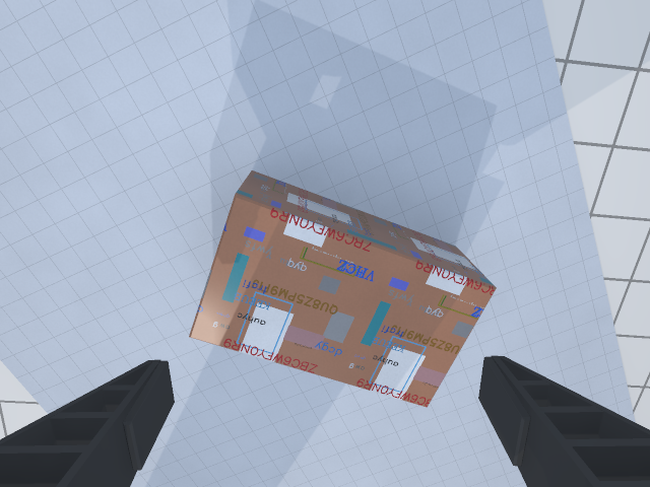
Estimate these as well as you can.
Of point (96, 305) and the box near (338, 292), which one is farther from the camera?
point (96, 305)
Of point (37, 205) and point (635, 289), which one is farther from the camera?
point (635, 289)
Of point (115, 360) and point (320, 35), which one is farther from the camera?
point (115, 360)
